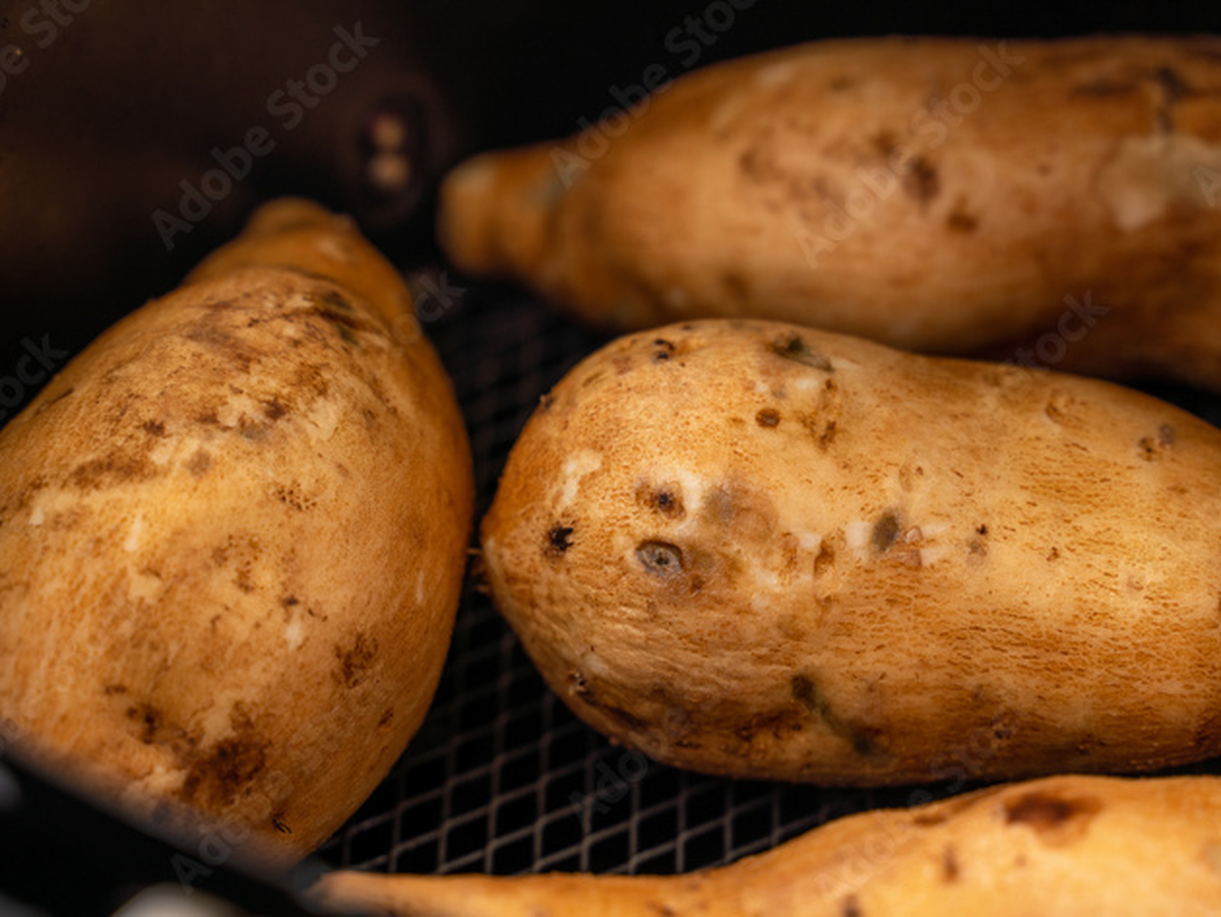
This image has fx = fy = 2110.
From the camera's point of view, is the spot at pixel <121, 667> or the spot at pixel <520, 4> farther away? Tell me briefly.
Looks like the spot at pixel <520, 4>.

how far the food in fryer basket at pixel <212, 545> from the spot at pixel <687, 658>
Report lengths in mm. Tell me briefly.
The distance is about 69 millimeters.

What is the distance between the camera and the food in fryer basket at pixel <212, 545>? Report lengths in mm. Tell me briefly.
The depth is 294 millimeters.

Checking: how far is the spot at pixel <533, 528> from my camera right now? Report lengths in mm. Tell me briefly.
Its depth is about 309 millimeters.

Work out how far the spot at pixel <121, 667> is from the spot at pixel <533, 528>. Report lengths in mm. Tell me briefly.
Just about 61 millimeters.

